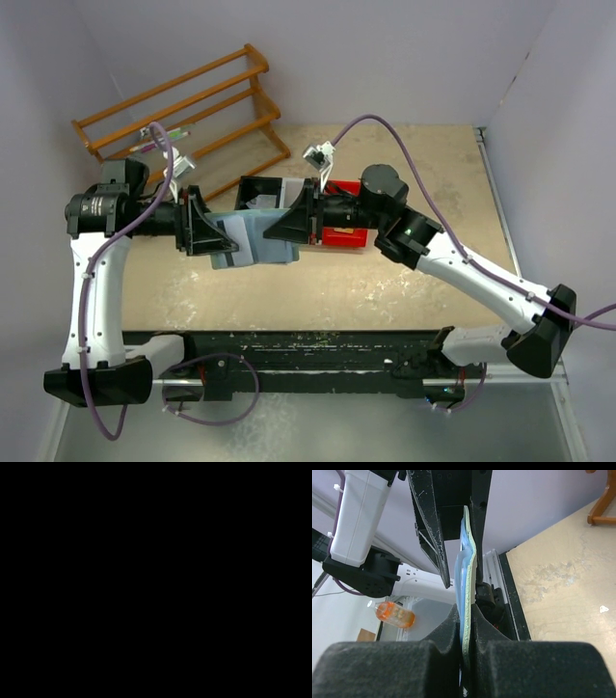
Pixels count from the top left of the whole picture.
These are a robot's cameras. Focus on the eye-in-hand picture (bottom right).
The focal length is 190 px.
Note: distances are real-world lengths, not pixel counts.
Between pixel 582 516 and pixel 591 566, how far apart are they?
0.634ft

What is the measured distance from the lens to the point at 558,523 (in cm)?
62.0

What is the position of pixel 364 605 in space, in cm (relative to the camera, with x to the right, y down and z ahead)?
(-150.6, 27.3, 271.5)

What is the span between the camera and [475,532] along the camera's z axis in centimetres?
19.7

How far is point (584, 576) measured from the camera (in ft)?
1.57

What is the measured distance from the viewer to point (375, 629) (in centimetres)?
270.5

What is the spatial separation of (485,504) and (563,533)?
0.49 metres

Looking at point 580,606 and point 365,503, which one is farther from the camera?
point 580,606

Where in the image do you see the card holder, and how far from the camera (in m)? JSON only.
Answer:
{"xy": [466, 579], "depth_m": 0.121}

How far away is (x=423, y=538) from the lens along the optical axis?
0.23 metres

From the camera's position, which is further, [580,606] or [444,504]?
[580,606]

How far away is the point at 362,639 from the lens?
249.0 cm

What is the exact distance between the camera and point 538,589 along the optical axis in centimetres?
54.6

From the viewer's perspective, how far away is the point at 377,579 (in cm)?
36.3

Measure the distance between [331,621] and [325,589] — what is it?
16.88 inches

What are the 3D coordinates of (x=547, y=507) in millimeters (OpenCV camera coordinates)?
(268, -263, 614)

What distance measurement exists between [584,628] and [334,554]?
20.94 inches

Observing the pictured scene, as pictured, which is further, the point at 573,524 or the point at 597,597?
the point at 573,524
